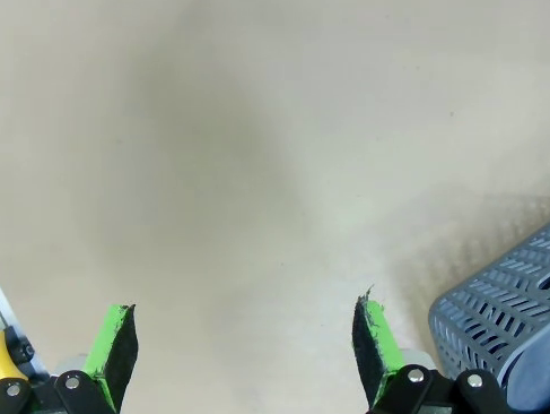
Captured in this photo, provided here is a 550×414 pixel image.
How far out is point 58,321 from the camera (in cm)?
29.1

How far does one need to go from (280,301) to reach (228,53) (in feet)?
0.606

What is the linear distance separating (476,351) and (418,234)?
108 millimetres

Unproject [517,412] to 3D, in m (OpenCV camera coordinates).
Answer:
(0.239, 0.199, 0.312)

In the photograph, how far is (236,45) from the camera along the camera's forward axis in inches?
11.03

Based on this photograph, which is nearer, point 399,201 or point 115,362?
point 115,362

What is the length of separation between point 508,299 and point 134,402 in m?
0.294

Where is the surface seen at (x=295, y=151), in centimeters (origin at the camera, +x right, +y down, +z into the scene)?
(1.5, -4.0, 28.8)

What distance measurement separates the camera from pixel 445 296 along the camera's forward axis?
0.293 meters

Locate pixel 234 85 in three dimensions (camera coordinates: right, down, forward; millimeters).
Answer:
(-29, -87, 282)

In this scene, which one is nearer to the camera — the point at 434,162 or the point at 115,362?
the point at 115,362

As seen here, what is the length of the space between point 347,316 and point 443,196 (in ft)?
0.382

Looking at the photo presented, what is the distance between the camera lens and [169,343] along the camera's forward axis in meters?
0.296

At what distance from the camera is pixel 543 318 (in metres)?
0.186

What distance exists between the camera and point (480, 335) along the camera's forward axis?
0.721 feet

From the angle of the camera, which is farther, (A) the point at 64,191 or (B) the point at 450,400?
(A) the point at 64,191

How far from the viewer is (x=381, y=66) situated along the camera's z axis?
285 mm

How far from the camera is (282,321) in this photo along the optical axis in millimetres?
297

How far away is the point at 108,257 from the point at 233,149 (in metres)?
0.124

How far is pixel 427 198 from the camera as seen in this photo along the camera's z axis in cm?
29.5

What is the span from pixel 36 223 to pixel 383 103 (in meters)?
0.282
